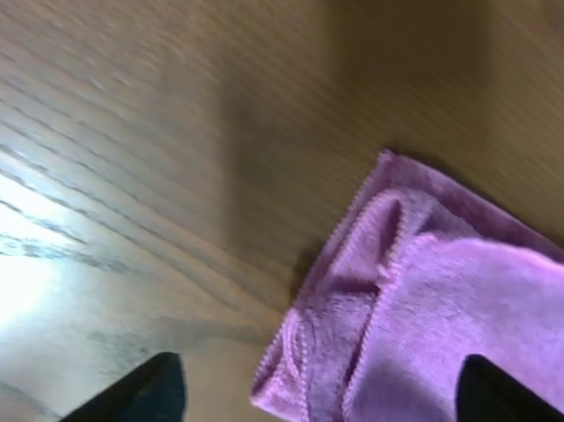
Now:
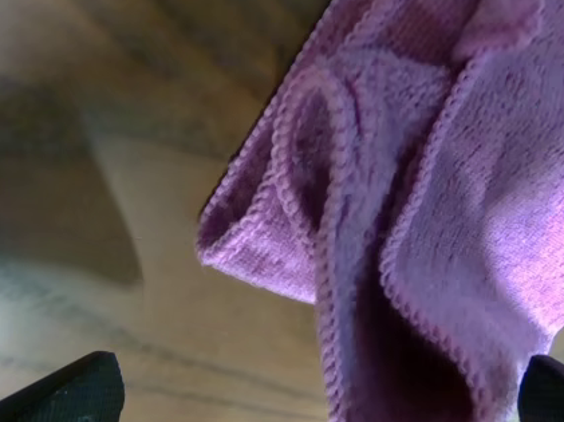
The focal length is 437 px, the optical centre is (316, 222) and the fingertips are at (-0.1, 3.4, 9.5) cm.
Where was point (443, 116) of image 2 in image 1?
[372, 321]
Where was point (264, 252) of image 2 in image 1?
[287, 398]
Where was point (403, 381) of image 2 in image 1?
out of view
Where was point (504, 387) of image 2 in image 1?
out of view
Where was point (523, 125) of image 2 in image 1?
[428, 316]
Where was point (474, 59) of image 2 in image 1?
[381, 290]
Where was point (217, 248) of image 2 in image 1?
[260, 396]
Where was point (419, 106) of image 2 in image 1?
[359, 315]
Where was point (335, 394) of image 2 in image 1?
out of view
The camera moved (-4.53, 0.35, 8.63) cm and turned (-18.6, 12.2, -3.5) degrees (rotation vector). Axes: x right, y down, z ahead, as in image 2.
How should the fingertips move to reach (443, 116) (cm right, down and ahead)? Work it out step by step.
In image 1: (372, 321)
Lens distortion: small
Without the rotation = (372, 321) rotated by (18.6, -12.2, 3.5) degrees = (276, 177)
Shift in x = 276 - 443 = -167 px
Pixels from centre = 276 - 316 = -40 px
Depth = (focal length * move right - pixels from centre * move ahead) / shift = (437 * (-4.53) - (-40) * 8.63) / (-167) = (-1979.61 - (-345.2)) / (-167) = -1634.41 / (-167) = 9.8 cm
Right of the camera = (x - centre x) * depth / focal length = (443 - 316) * 9.8 / 437 = 2.8 cm
Down from the camera = (y - centre y) * depth / focal length = (116 - 222) * 9.8 / 437 = -2.4 cm
Offset = (right, down, depth) - fingertips = (2.8, -2.4, 9.8) - (-0.1, 3.4, 9.5) = (2.9, -5.8, 0.3) cm
Between the fingers? no
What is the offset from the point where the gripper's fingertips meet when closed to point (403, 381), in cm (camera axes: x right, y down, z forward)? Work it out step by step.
In image 1: out of view, so can't triangulate
Estimated depth ~ 9.4 cm
Right of the camera = (x - centre x) * depth / focal length = (403 - 316) * 9.4 / 437 = 1.9 cm
Down from the camera = (y - centre y) * depth / focal length = (381 - 222) * 9.4 / 437 = 3.4 cm
Offset = (right, down, depth) - fingertips = (1.9, 3.4, 9.4) - (-0.1, 3.4, 9.5) = (2.0, 0.0, -0.1) cm
Between the fingers? yes
